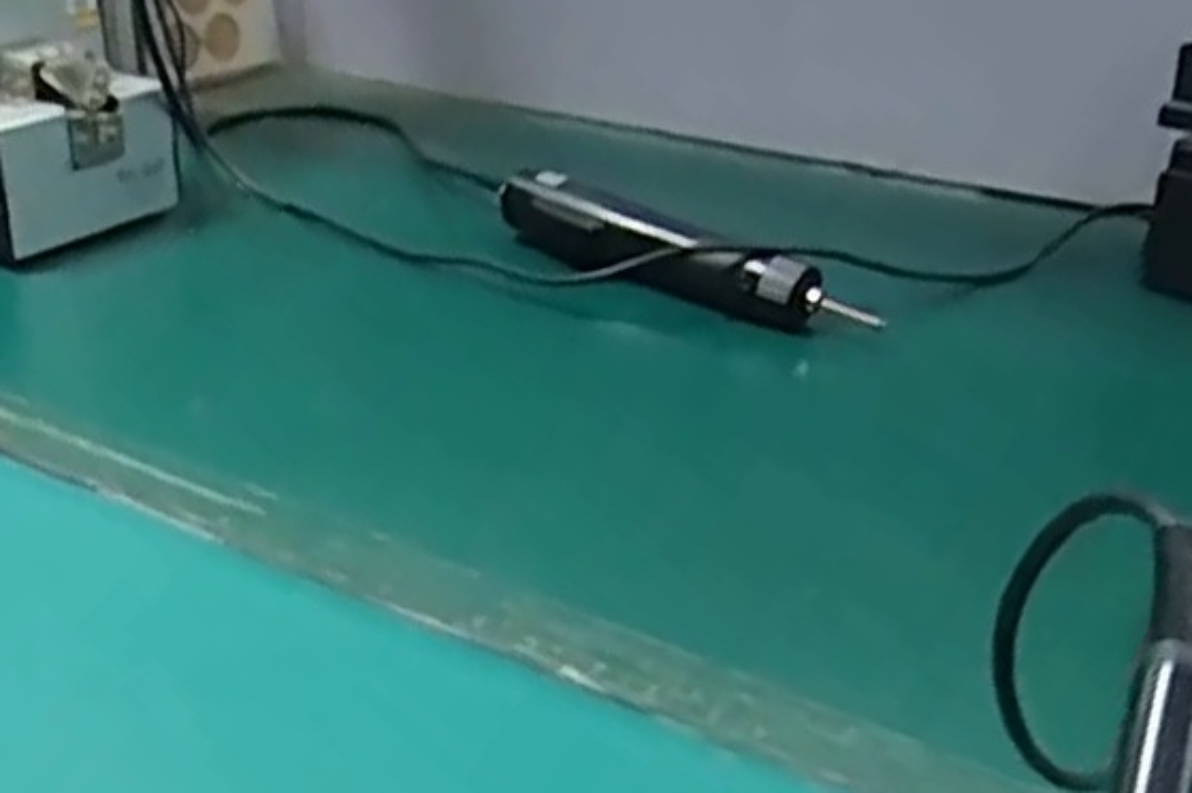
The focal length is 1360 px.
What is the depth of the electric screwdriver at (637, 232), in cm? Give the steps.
Edge pixels: (499, 188), (884, 327)
Physical span across the view ≈ 22.1 cm
Span in the image = √((884 − 499)² + (327 − 188)²) = 409 px
Distance from the camera = focal length × physical span ÷ span in the image = 1360 × 22.1 ÷ 409 = 73.5 cm
